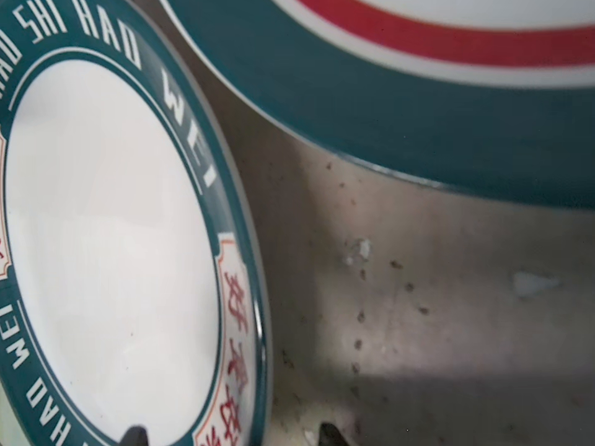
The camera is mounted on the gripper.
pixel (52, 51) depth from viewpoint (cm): 12.6
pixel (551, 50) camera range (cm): 6.4
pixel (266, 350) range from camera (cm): 9.2
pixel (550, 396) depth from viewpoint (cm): 8.3
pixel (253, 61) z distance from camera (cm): 7.9
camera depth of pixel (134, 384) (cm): 14.5
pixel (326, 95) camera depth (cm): 7.4
